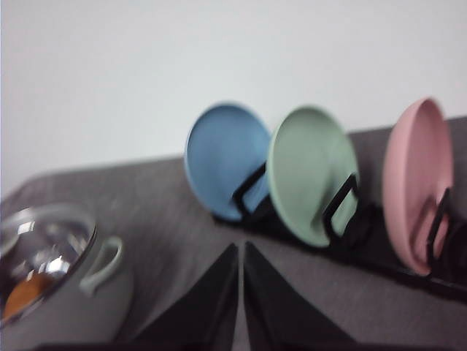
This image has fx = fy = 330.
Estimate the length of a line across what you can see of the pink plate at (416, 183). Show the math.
True span ≈ 18.0 cm
Opposite edges: (417, 101), (417, 273)
Span in pixels = 273 - 101 = 172 px
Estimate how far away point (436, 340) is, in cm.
34.0
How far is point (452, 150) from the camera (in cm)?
59.6
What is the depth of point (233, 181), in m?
0.572
